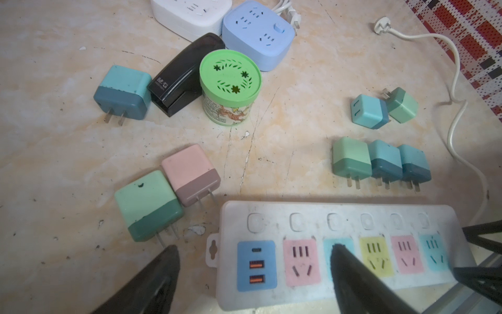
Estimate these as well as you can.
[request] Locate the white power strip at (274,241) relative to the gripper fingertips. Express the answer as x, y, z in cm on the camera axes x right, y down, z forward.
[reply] 1.9, 2.2, 6.7
